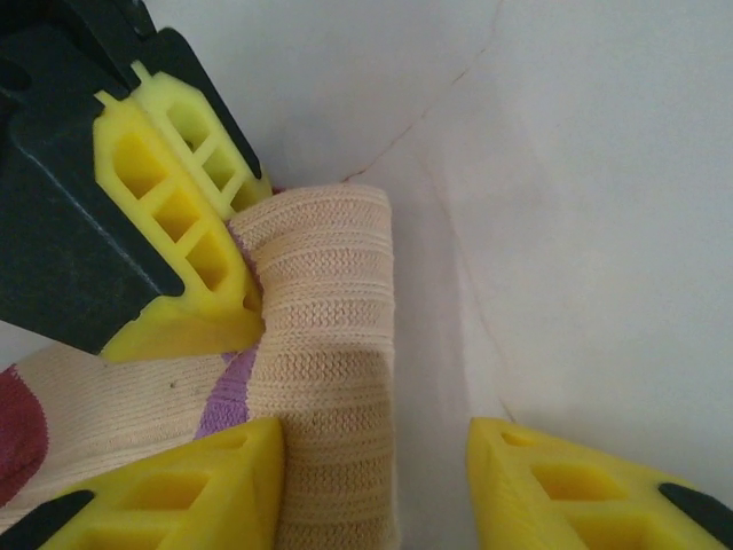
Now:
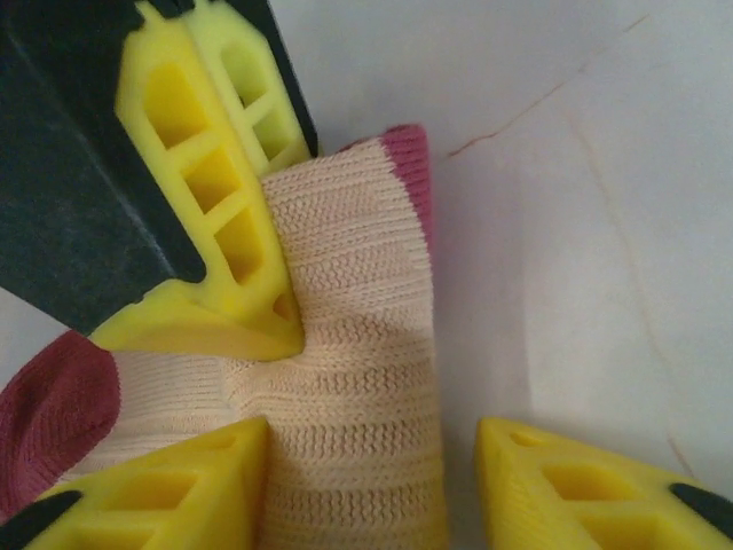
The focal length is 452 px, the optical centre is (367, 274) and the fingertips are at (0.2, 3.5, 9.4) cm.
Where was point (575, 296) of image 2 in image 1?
[428, 296]
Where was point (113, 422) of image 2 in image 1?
[42, 458]
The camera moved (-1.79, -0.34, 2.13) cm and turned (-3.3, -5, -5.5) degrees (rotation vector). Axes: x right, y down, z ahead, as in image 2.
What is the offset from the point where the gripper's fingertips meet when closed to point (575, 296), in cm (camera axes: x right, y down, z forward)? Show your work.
Same point in image 1: (428, 296)
Lens distortion: small
Without the rotation = (428, 296) rotated by (3.3, 5, 5.5) degrees = (467, 278)
Parallax in x = 467 - 575 = -108 px
Pixels from centre = 467 - 367 = 100 px
Depth = (focal length * move right - pixels from centre * move ahead) / parallax = (452 * (-1.79) - 100 * 2.13) / (-108) = (-809.08 - 213) / (-108) = -1022.08 / (-108) = 9.5 cm
Right of the camera = (x - centre x) * depth / focal length = (575 - 367) * 9.5 / 452 = 4.4 cm
Down from the camera = (y - centre y) * depth / focal length = (296 - 274) * 9.5 / 452 = 0.5 cm
Offset = (right, down, depth) - fingertips = (4.4, 0.5, 9.5) - (0.2, 3.5, 9.4) = (4.2, -3.0, 0.1) cm
Between the fingers? no
